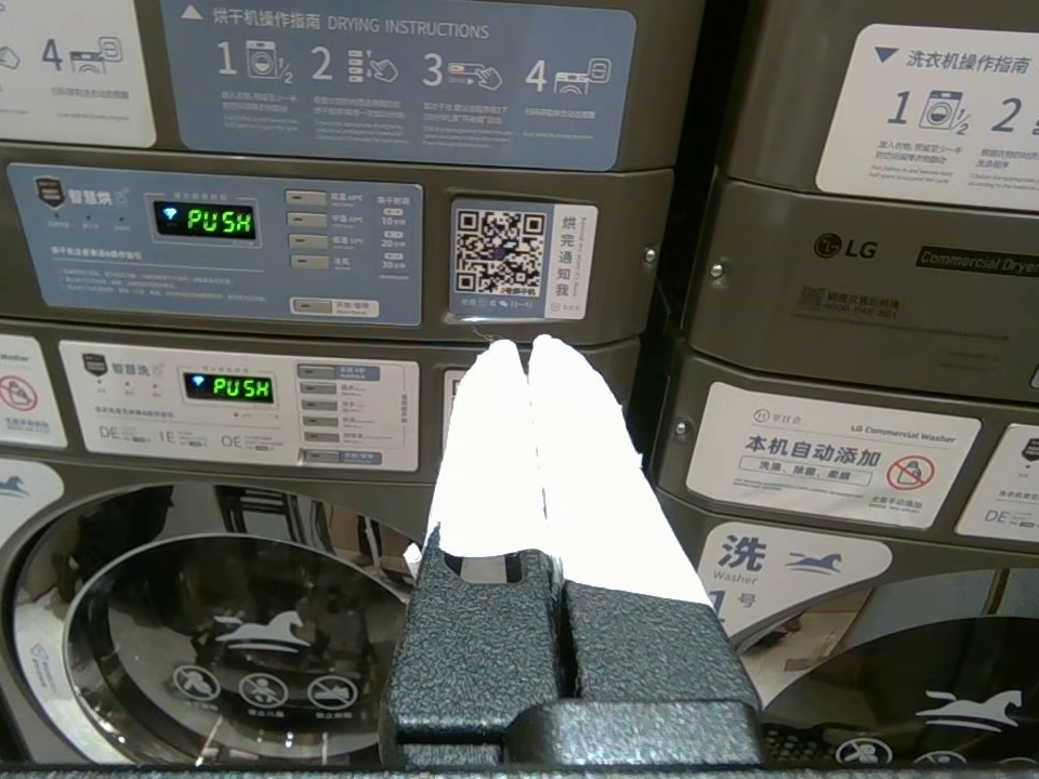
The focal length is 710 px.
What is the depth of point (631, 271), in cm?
50.9
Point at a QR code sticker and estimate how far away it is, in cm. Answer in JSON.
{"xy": [501, 236], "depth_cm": 48.7}
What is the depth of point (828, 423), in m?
0.52
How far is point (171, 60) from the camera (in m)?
0.43
